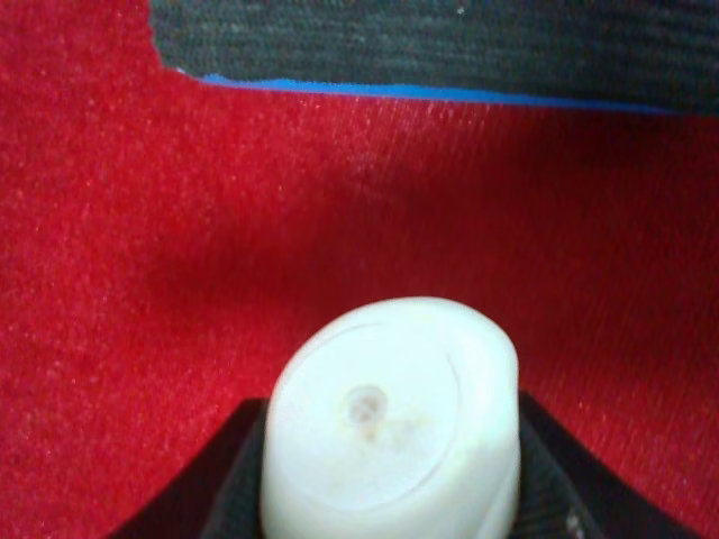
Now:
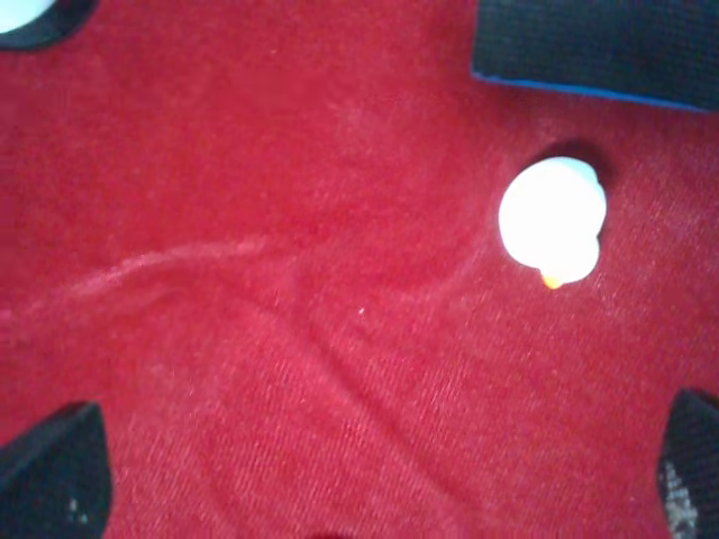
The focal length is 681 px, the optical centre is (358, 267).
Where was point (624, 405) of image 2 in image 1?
out of view
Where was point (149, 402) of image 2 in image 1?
out of view
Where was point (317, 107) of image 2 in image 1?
out of view
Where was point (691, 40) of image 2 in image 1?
out of view
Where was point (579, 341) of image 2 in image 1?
out of view
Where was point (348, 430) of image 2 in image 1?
out of view
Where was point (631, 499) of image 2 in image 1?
out of view
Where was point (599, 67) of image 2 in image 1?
[438, 37]
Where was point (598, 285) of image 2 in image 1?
hidden
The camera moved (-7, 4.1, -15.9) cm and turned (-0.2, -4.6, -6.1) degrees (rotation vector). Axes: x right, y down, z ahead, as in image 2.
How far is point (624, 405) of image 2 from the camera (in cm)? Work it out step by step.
Same point in image 1: out of view, so can't triangulate
Estimated depth ≈ 32.6 cm
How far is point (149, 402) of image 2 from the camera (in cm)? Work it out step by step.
Same point in image 1: out of view, so can't triangulate
Estimated depth ≈ 33.6 cm
